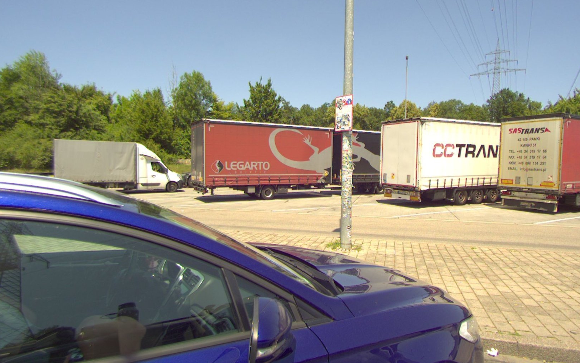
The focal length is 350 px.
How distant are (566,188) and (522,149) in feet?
7.38

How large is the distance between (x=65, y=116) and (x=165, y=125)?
31.8 feet

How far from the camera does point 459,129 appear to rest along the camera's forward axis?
55.5 feet

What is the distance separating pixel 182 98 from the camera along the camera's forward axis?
4336 centimetres

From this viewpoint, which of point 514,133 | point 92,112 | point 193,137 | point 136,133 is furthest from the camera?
point 92,112

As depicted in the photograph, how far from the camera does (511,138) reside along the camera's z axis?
1554 cm

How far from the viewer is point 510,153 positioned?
15.6m

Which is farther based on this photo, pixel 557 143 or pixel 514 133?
pixel 514 133

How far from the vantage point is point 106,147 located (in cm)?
2172

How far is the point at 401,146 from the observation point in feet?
53.8

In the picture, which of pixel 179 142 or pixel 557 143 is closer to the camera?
pixel 557 143

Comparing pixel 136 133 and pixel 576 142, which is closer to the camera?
pixel 576 142

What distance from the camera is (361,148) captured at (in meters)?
22.2

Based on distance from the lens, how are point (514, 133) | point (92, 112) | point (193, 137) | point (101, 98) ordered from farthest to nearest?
point (101, 98) → point (92, 112) → point (193, 137) → point (514, 133)

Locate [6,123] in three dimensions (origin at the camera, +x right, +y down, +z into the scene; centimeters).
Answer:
(-3174, -619, 4028)

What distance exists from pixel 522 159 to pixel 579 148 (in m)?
2.38

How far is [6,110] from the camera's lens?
40155 millimetres

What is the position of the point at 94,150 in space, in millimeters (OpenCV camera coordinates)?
(-11739, -1781, 21452)

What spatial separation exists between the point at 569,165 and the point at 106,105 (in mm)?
47742

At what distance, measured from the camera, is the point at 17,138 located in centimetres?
2922

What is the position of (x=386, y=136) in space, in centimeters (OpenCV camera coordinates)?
(478, -217, 1730)

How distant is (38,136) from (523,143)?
40.9 metres

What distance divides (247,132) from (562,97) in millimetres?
38345
